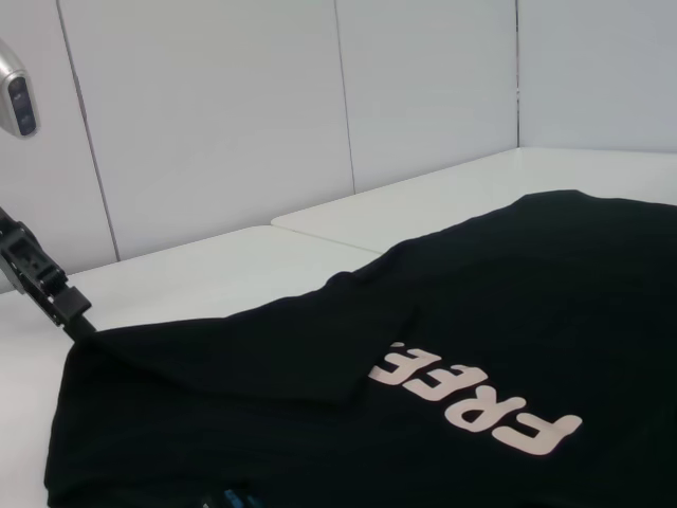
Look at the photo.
Give the depth of pixel (x=516, y=180) relative to the camera.
~39.9 inches
How far do you reckon pixel (x=378, y=164) is from pixel (x=387, y=484)?
~31.1 inches
Is pixel (x=378, y=164) less than 17 inches out from the lens? Reply YES or NO.
NO
Give me the depth of pixel (x=387, y=484).
~13.1 inches
So how far away from us is pixel (x=627, y=146) in this picture?
~43.4 inches
Can you measure pixel (x=129, y=361) to pixel (x=627, y=146)?
~36.5 inches
